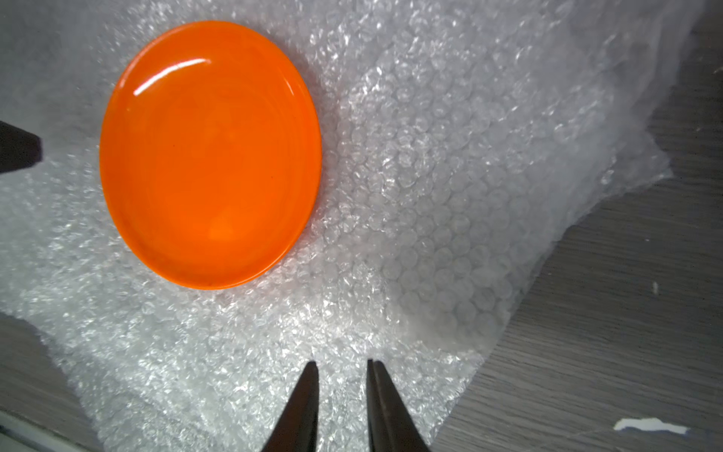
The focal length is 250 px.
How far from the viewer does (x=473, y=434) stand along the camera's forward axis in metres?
0.153

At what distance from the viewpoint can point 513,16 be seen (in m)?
0.126

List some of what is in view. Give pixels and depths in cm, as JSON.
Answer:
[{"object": "small white scrap", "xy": [651, 425], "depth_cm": 13.4}]

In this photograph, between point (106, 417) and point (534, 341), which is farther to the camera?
point (106, 417)

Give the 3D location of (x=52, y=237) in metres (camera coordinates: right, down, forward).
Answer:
(-0.229, 0.008, 0.193)

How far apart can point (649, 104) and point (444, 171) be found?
10.0 cm

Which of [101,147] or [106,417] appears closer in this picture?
[101,147]

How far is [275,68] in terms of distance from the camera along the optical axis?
0.140 m

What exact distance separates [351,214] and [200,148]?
106 millimetres

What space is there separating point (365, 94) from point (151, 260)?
0.164 meters

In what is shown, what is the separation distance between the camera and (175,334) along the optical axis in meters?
0.178

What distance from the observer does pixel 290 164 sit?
14.6 centimetres

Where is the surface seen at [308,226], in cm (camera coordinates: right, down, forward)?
(-2.7, 0.0, 15.3)

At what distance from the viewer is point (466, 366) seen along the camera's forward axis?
0.151 meters

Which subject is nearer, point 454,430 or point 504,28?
point 504,28

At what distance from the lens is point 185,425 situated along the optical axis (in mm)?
181

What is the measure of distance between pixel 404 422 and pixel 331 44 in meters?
0.166

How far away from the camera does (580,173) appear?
13.1 centimetres
